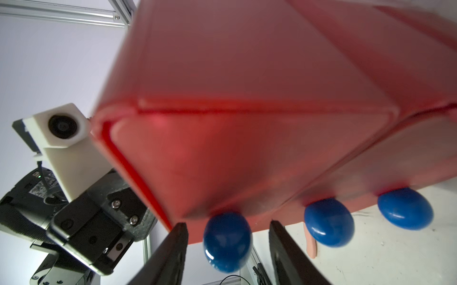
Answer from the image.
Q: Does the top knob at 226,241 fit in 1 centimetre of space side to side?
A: no
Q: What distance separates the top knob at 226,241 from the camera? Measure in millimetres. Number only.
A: 88
